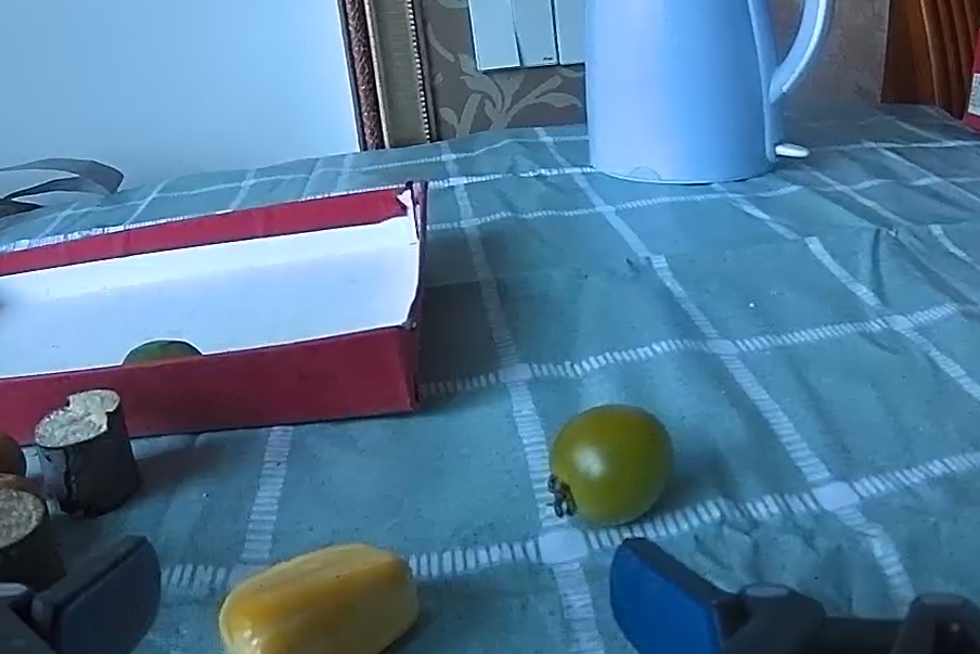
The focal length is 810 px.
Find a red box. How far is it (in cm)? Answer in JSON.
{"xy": [321, 280], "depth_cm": 42.9}
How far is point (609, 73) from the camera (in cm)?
55.1
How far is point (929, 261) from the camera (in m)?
0.354
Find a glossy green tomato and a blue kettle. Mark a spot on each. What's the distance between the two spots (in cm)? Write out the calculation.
Glossy green tomato: pixel (610, 461), depth: about 21.4 cm
Blue kettle: pixel (688, 84), depth: about 51.1 cm
Difference in the image plane: about 26.0 cm
Depth difference = 51.1 - 21.4 = 29.7 cm
Straight-line distance = sqrt(difference in the image plane^2 + depth difference^2) = sqrt(26.0^2 + 29.7^2) = 39.5 cm
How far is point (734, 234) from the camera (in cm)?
42.5
